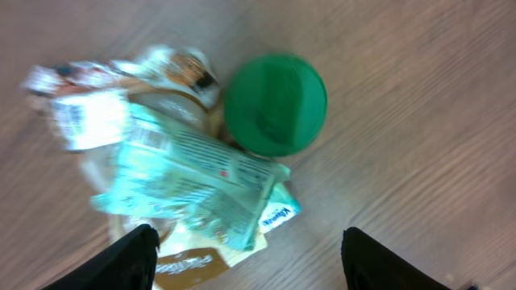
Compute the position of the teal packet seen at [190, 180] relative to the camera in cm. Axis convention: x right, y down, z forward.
(-4.7, 2.6, 18.8)
